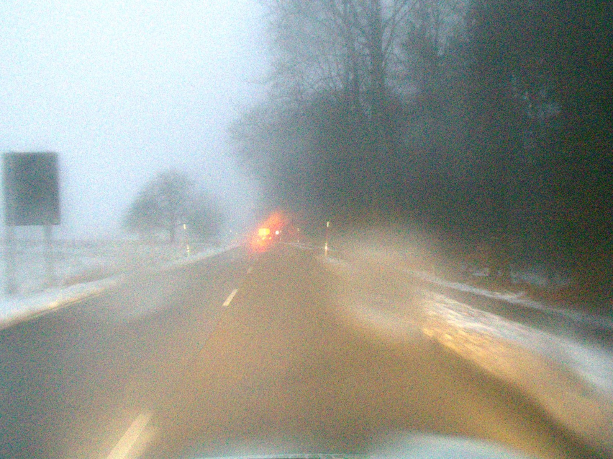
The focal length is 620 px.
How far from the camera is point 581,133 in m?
14.4

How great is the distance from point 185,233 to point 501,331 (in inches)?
1257

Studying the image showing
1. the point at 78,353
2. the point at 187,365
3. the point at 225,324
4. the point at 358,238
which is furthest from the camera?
the point at 358,238

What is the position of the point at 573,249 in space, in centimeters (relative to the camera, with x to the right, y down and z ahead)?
(604, 43, 1419)

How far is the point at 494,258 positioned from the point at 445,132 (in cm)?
1655

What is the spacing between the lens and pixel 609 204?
1388cm

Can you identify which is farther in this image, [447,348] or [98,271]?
[98,271]

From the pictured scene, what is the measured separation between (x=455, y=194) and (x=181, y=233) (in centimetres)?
1993

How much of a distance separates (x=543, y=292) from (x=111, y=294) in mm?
11052

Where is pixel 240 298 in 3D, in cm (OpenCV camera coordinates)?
(-158, 158, 1490)

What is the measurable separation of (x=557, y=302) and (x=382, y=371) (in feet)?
28.6

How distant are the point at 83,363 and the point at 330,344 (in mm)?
3388

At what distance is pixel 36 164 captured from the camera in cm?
1745

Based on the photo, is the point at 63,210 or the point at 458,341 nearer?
the point at 458,341

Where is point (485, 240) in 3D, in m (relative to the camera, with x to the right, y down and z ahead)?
(7.47, 0.44, 26.10)

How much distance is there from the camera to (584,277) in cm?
1373

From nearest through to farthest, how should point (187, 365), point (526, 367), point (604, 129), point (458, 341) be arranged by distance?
point (526, 367) < point (187, 365) < point (458, 341) < point (604, 129)

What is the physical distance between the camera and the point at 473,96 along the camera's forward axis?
15.1 m

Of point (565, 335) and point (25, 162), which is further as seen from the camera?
point (25, 162)

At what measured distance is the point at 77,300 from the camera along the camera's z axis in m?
14.1

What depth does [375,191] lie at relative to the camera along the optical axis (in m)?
43.6

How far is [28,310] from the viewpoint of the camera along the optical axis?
11.7 meters

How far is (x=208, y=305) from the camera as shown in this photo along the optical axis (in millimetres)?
13256
